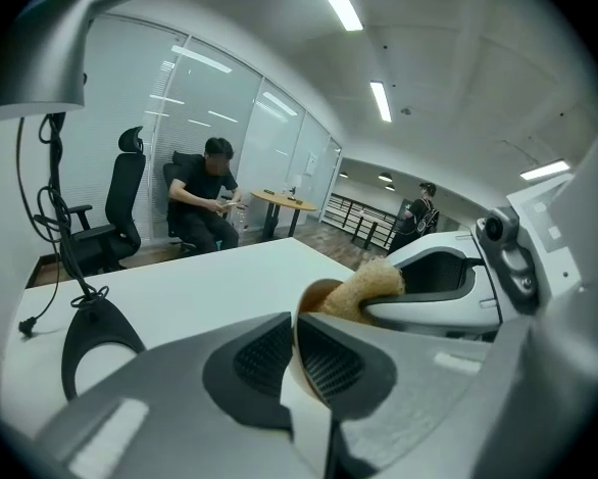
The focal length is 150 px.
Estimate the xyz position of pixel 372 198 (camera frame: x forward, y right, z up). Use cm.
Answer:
(412.7, 211.8, 115.7)

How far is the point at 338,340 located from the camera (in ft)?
0.216

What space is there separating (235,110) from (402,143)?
3.729 meters

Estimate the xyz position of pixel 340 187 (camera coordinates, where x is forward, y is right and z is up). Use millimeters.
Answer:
(4492, 1263, 1577)

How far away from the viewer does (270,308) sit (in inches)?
11.98

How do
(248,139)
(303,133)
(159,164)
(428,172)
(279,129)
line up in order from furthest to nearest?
(428,172) → (303,133) → (279,129) → (248,139) → (159,164)

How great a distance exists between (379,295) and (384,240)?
14.531ft

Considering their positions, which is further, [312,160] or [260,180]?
[312,160]

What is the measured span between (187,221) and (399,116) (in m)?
4.215

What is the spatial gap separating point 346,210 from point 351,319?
4.442 m

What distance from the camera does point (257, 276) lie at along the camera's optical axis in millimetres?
393

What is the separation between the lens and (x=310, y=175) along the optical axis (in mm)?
3212

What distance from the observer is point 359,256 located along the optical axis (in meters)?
2.991

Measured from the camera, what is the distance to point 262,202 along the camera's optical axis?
2.432 metres

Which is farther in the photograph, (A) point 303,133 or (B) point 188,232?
(A) point 303,133

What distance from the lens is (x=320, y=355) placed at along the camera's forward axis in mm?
77

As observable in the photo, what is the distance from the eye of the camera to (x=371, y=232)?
3561 millimetres

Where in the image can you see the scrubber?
(363,283)
